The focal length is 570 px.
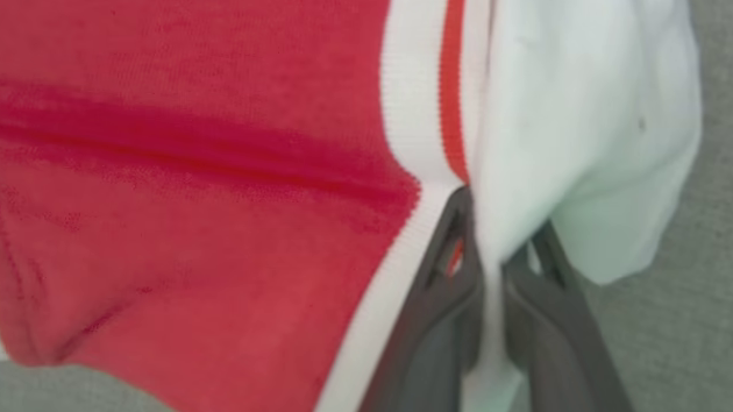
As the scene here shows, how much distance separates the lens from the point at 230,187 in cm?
13.8

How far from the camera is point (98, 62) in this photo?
0.14m

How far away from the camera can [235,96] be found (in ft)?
0.43

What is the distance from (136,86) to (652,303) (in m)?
0.13

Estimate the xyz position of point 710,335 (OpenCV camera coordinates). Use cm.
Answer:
(8.6, 3.3, 13.1)

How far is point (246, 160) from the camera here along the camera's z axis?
0.14m

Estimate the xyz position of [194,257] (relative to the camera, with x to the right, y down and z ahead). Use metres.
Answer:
(-0.038, 0.011, 0.141)

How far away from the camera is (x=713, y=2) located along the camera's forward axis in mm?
130

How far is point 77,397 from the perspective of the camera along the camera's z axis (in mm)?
174

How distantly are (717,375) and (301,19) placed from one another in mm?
131

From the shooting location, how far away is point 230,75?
0.13 m

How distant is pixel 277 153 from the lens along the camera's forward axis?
132 millimetres

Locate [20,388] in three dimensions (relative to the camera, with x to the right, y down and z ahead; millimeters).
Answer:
(-93, 49, 178)

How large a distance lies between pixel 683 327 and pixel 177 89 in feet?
0.44

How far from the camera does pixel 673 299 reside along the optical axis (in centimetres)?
13.3
